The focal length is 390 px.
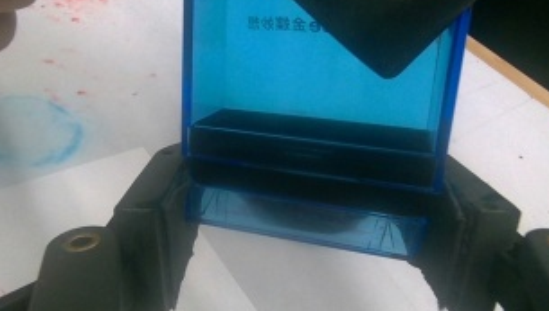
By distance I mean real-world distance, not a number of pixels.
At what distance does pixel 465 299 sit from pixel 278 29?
6.4cm

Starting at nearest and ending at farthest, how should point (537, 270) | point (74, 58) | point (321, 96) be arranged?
point (537, 270)
point (321, 96)
point (74, 58)

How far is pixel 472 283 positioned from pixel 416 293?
109mm

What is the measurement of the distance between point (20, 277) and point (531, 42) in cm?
174.6

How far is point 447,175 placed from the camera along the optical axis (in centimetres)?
8.1

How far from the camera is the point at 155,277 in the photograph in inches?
2.82

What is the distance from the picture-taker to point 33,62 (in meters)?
0.200

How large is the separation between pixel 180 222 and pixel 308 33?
46 mm

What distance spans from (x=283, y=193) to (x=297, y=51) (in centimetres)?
3.0

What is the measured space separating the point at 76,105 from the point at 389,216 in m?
0.166

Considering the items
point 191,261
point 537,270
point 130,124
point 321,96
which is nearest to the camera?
point 537,270

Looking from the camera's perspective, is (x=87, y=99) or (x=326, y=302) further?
(x=87, y=99)

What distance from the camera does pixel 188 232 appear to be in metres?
0.085

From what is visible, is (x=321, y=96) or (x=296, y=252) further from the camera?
(x=296, y=252)

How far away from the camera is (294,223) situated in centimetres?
8.3

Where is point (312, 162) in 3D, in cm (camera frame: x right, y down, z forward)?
(0.8, 0.2, 8.2)

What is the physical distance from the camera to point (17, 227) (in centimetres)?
14.0

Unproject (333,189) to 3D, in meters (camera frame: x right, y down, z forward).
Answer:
(0.012, 0.007, 0.081)

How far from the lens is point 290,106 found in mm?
84

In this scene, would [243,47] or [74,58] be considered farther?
[74,58]

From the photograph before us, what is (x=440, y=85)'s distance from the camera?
7.2 cm

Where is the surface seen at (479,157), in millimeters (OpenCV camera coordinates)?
(137, 1, 264)

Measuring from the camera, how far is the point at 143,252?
70 millimetres
